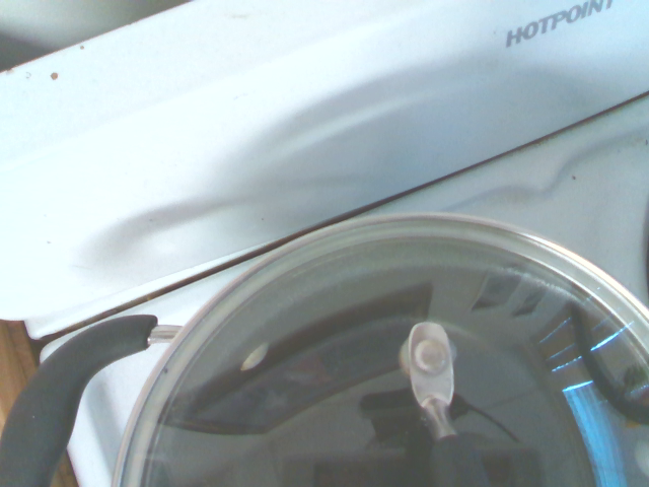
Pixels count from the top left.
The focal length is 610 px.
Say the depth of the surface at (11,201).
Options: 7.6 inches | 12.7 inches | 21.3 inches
7.6 inches
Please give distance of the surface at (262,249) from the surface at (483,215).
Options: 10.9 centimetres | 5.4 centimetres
10.9 centimetres
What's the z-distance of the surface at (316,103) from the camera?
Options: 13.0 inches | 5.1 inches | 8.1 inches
8.1 inches
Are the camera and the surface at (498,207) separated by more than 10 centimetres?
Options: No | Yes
Yes
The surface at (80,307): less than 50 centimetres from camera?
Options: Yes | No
Yes
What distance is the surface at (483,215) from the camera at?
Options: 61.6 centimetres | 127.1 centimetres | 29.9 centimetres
29.9 centimetres
